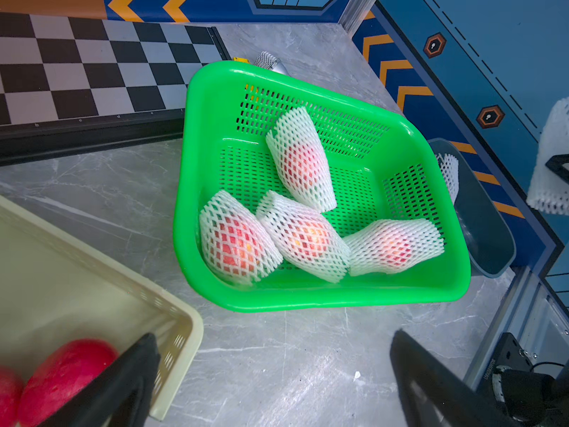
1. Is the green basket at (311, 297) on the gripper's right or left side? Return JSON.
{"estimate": "right"}
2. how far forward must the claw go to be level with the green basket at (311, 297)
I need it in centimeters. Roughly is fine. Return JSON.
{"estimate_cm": 10}
